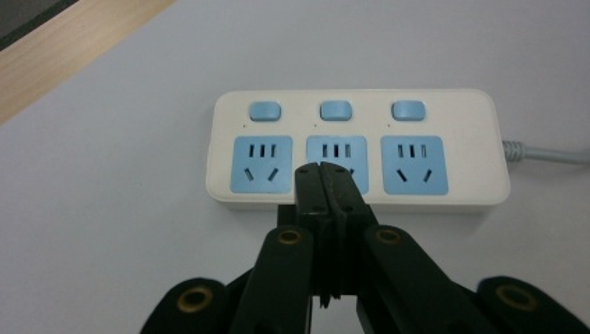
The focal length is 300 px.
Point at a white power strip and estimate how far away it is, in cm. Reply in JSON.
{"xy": [412, 138], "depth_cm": 17.5}
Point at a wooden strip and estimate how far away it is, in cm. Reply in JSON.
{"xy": [61, 46], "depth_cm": 26.9}
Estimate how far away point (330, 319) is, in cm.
17.2
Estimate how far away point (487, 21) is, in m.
0.233
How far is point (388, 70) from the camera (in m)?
0.223
